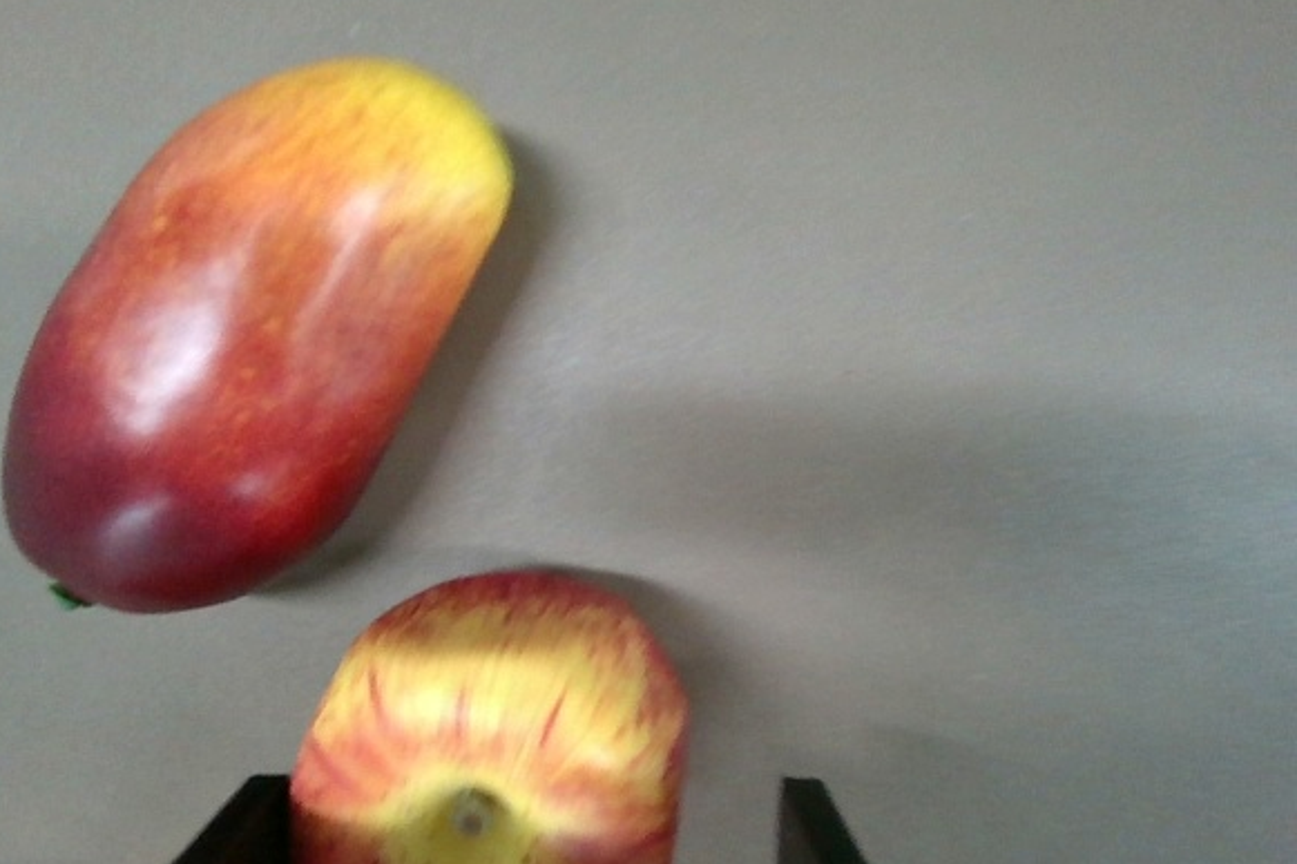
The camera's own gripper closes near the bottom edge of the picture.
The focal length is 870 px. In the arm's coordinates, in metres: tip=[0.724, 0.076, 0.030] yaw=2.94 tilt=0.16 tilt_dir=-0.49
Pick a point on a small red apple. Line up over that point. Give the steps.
Small red apple: at (487, 789)
Spot straight below the gripper: (535, 830)
Gap right in the picture ≈ 0.000 m
Gap up in the picture ≈ 0.020 m
Picture right, in the arm's axes = (cos(yaw), sin(yaw)) = (cos(2.94), sin(2.94)) = (-0.980, 0.200)
Picture up, in the arm's axes = (-sin(yaw), cos(yaw)) = (-0.200, -0.980)
Move = gap right · picture right + gap up · picture up = 0.000 · (-0.980, 0.200) + 0.020 · (-0.200, -0.980) = (-0.004, -0.020) m
Target = tip + move = (0.724, 0.076) + (-0.004, -0.020) = (0.720, 0.056) m
Distance to move = √((-0.004)² + (-0.020)²) = 0.02040 m
Lined up to begin with (within 0.02 m)? 0.02040 ≥ 0.02, so no
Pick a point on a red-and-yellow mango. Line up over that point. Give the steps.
Red-and-yellow mango: at (237, 340)
Spot straight below the gripper: (535, 830)
Gap right in the picture ≈ -0.043 m
Gap up in the picture ≈ 0.091 m
Picture right, in the arm's axes = (cos(yaw), sin(yaw)) = (cos(2.94), sin(2.94)) = (-0.980, 0.200)
Picture up, in the arm's axes = (-sin(yaw), cos(yaw)) = (-0.200, -0.980)
Move = gap right · picture right + gap up · picture up = -0.043 · (-0.980, 0.200) + 0.091 · (-0.200, -0.980) = (0.024, -0.098) m
Target = tip + move = (0.724, 0.076) + (0.024, -0.098) = (0.748, -0.022) m
Distance to move = √(0.024² + (-0.098)²) = 0.101 m
Lined up to begin with (within 0.02 m)? 0.101 ≥ 0.02, so no
